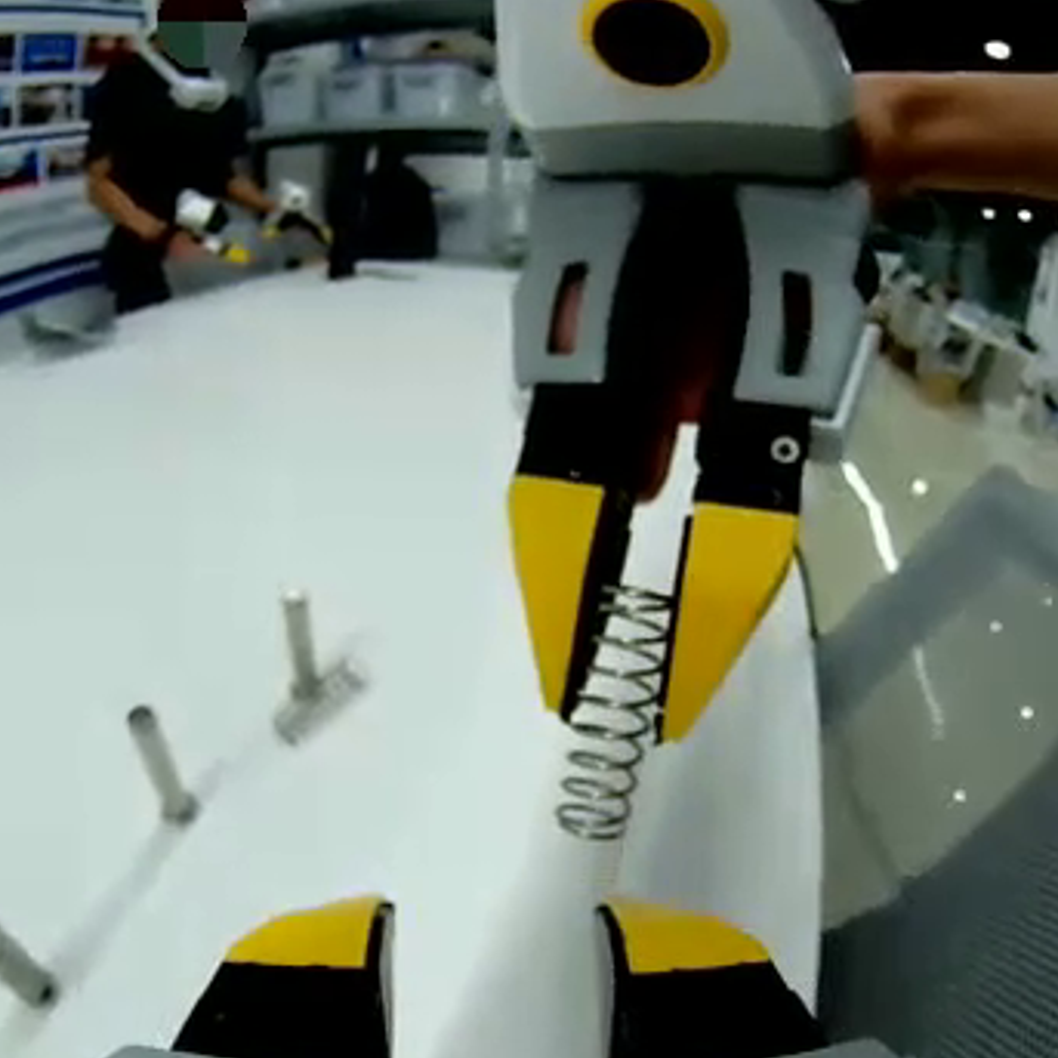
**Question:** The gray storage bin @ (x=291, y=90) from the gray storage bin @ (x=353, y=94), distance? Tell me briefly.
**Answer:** Roughly 29.3 cm in a straight line.

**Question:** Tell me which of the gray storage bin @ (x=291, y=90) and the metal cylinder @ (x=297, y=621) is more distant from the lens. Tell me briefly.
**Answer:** The gray storage bin, I'd say.

